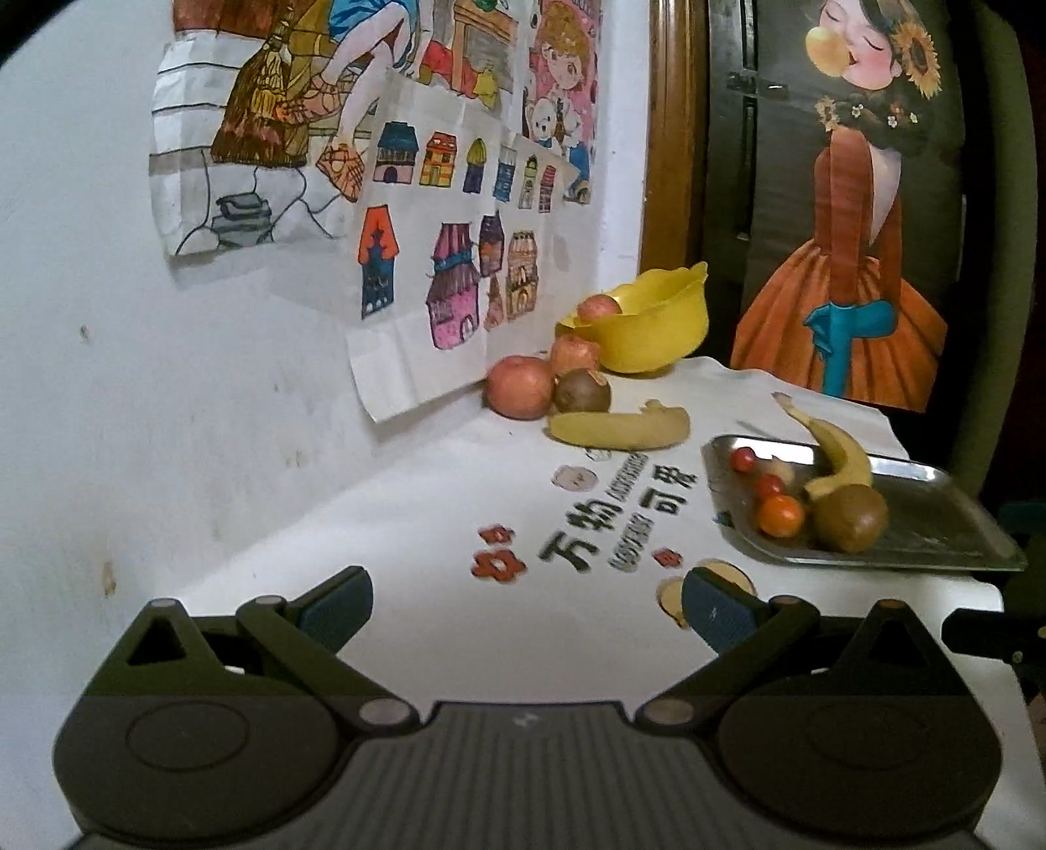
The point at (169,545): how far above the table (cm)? around 3.0 cm
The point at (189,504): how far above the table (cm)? around 4.5 cm
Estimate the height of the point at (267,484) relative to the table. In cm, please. around 3.3 cm
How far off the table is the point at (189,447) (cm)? around 7.6 cm
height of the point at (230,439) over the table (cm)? around 7.0 cm
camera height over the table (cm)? around 18.0 cm
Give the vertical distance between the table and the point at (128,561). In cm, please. around 3.4 cm
